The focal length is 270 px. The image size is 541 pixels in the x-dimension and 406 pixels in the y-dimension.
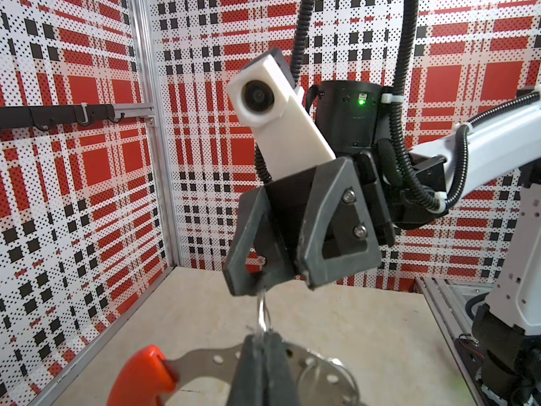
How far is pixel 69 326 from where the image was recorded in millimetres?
571

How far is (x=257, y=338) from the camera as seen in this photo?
89 mm

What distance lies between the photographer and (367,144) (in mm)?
242

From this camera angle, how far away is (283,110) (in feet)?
0.599

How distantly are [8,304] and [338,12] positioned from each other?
838 mm

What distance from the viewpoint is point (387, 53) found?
0.609m

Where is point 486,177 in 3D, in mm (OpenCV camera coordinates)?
(231, -25, 295)

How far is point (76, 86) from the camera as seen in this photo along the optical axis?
526 mm

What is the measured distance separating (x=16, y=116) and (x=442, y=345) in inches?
33.31

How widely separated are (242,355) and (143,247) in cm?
78.6

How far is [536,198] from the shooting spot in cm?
36.7

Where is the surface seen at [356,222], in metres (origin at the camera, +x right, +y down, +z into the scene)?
(0.051, 0.011, 0.161)

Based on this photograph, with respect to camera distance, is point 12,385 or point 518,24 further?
point 518,24

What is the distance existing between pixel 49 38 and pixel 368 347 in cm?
81.7

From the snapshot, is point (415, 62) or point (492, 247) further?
point (492, 247)

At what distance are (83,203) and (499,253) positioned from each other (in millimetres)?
1005

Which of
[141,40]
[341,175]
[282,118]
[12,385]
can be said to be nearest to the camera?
[341,175]

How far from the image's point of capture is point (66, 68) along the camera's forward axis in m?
0.502

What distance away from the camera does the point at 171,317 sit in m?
0.648

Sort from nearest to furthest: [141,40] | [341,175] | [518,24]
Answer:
[341,175] → [518,24] → [141,40]

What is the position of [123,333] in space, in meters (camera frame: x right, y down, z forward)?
(-0.334, 0.275, 0.606)

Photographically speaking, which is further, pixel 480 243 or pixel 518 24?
pixel 480 243

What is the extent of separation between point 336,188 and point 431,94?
0.620m
